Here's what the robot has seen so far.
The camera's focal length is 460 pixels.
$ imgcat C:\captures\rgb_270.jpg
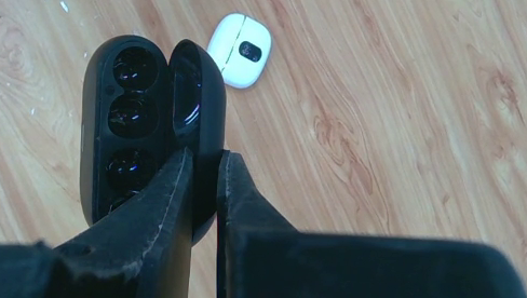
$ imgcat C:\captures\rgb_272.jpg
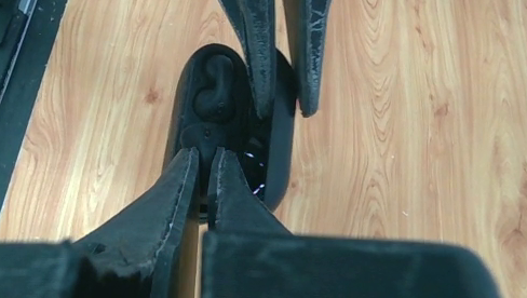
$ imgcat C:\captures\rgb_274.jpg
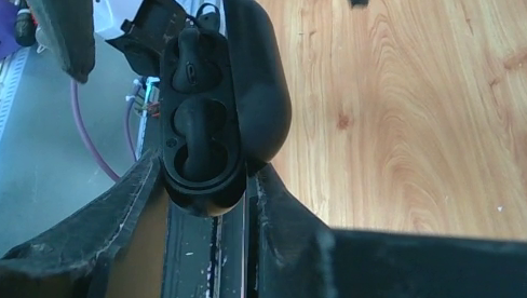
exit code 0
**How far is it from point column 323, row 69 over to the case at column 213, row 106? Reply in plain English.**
Just about 0.423 m.

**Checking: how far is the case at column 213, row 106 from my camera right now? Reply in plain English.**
Depth: 0.122 m.

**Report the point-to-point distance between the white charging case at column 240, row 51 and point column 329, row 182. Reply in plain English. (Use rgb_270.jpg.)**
It comes to 0.135 m.

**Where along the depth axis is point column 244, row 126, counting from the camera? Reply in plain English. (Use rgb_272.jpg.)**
Roughly 0.162 m.

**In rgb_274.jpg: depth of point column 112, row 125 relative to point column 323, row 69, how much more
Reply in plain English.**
0.127 m.

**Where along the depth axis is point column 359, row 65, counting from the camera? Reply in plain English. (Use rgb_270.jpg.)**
Looks like 0.405 m.

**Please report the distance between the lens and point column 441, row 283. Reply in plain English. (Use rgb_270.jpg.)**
0.034 m, roughly.

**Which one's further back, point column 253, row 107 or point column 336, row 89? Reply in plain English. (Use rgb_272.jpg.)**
Point column 336, row 89 sits farther back.

